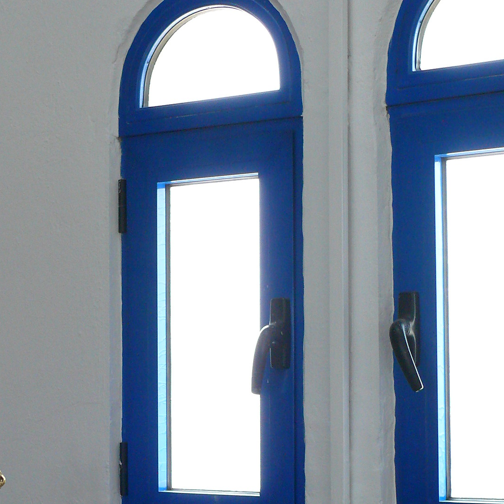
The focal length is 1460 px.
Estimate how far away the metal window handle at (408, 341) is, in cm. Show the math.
Edges: (409, 291), (414, 391)
Actual span ≈ 16.3 cm
Apparent span = √((414 − 409)² + (391 − 291)²) = 100 px
Distance = focal length × actual span ÷ apparent span = 1460 × 16.3 ÷ 100 = 238.0 cm
